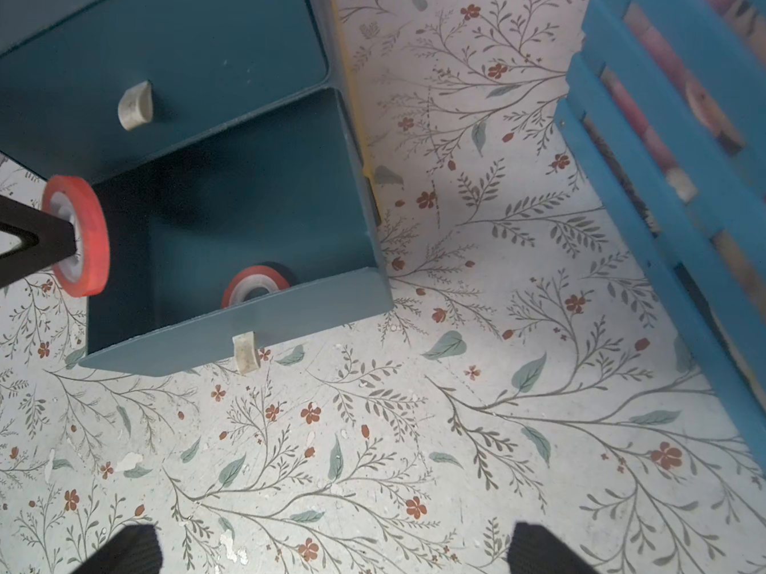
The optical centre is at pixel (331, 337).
Question: Suppose the fingertips of the gripper sit at the origin. Along the camera axes, x right, y up, z backward, where is the red tape roll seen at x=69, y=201, in m?
Answer: (-0.137, 0.113, -0.102)

Question: Determine where the drawer handle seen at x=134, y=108 lies with respect to the gripper's fingertips, reporting x, y, z in m with camera axes x right, y up, z backward.
Answer: (-0.097, 0.151, -0.090)

